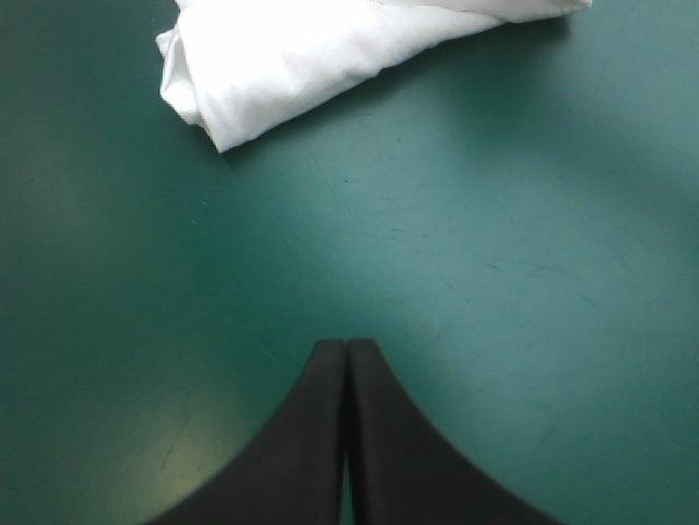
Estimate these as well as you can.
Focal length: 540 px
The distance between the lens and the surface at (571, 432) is 29.2 centimeters.
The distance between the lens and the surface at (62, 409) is 31.8 centimeters.
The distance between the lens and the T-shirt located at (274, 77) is 32.5 centimeters.
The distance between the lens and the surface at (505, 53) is 33.1 centimeters.
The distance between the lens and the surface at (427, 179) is 32.2 centimeters.
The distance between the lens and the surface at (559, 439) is 29.2 centimeters.
